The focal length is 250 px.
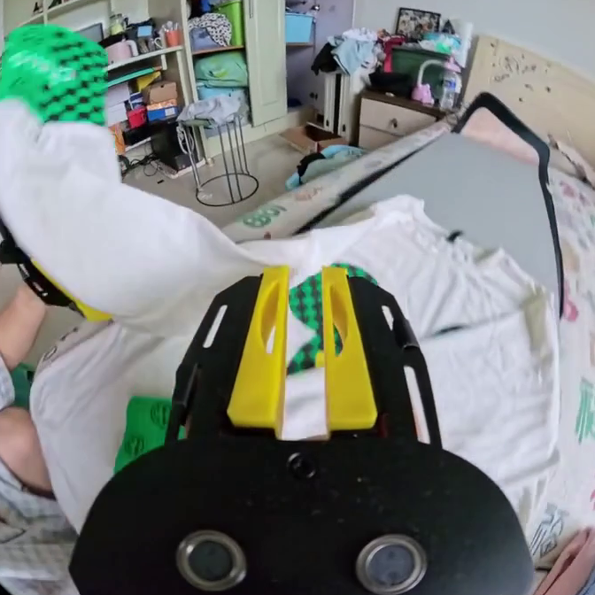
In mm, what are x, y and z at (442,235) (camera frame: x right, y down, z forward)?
(281, -116, 422)

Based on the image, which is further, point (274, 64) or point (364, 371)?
point (274, 64)

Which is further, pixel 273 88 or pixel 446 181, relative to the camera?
pixel 273 88

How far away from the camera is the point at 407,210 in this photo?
0.45 metres

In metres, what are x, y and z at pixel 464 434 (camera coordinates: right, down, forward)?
(0.188, 0.162, 0.224)

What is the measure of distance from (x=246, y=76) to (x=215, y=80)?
0.27 meters

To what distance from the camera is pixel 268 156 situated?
183.0cm

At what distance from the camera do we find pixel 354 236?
0.40m

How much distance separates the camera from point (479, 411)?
236 millimetres

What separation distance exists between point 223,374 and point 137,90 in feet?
8.15

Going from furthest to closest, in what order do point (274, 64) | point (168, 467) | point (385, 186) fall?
point (274, 64) → point (385, 186) → point (168, 467)

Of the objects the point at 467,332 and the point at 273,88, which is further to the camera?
the point at 273,88

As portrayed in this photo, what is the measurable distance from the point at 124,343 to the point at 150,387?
8.7 cm

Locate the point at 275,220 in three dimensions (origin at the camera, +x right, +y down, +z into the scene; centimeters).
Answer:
(-4.4, -15.4, 48.0)

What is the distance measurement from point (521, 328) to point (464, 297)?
11.3 cm

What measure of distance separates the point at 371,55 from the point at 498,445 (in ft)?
6.95

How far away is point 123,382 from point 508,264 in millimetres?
643

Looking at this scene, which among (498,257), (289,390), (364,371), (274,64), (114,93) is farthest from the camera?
(274,64)

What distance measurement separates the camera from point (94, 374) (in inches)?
10.85

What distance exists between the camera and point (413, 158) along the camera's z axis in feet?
2.17

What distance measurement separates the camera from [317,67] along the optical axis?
4.391ft

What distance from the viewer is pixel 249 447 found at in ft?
0.17

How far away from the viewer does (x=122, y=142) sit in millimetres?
1479
